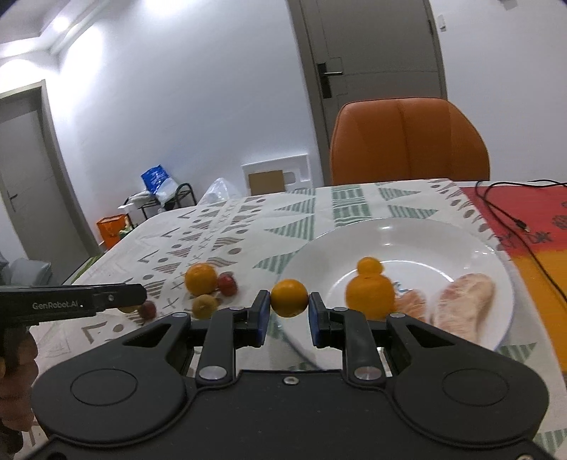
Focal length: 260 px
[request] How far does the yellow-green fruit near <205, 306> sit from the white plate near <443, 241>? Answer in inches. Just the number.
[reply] 10.2
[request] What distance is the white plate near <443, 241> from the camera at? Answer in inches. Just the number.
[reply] 9.8
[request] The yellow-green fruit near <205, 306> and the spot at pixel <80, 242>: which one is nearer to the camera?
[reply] yellow-green fruit near <205, 306>
